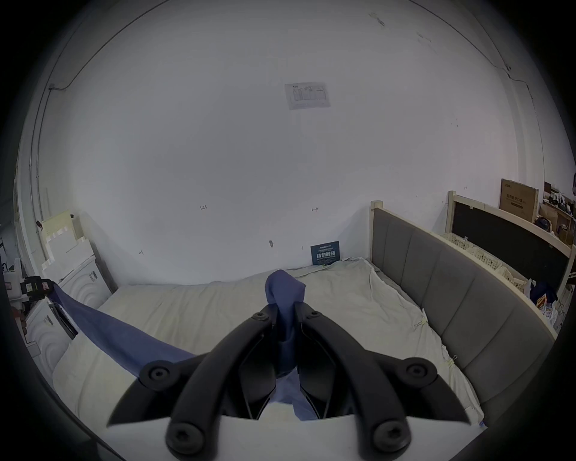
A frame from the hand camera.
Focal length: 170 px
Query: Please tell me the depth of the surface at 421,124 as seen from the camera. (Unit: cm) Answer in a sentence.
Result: Along the camera's viewing axis, the surface at 421,124 is 76.1cm out.
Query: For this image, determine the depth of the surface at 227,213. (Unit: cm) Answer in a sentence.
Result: The surface at 227,213 has a depth from the camera of 89.5cm.
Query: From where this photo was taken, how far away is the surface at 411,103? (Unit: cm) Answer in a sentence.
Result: The estimated depth of the surface at 411,103 from the camera is 71.1cm.
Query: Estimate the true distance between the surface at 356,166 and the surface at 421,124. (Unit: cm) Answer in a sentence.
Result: The 3D distance between the surface at 356,166 and the surface at 421,124 comes to 63.4cm.
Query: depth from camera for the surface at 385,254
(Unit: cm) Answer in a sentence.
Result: The image puts the surface at 385,254 at a depth of 75.0cm.
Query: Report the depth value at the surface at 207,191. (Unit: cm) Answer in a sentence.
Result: From where the picture was taken, the surface at 207,191 is about 84.5cm away.
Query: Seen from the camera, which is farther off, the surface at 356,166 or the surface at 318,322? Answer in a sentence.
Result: As for the surface at 356,166 and the surface at 318,322, the farther away is the surface at 356,166.
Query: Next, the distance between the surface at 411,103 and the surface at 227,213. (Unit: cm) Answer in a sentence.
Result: The distance separating the surface at 411,103 and the surface at 227,213 is roughly 137.5cm.
